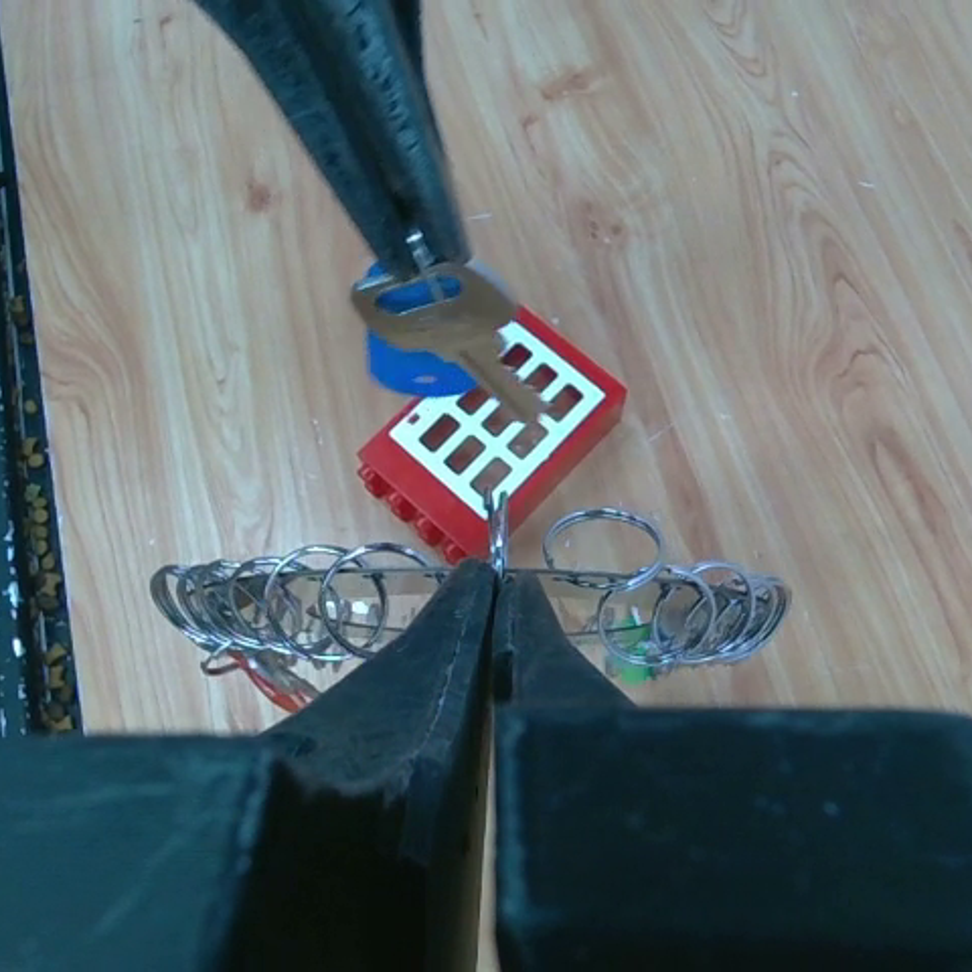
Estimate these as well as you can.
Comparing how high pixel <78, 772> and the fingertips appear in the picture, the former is lower.
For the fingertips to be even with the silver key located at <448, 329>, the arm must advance 0.025 metres.
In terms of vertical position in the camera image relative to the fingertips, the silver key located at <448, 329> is further up.
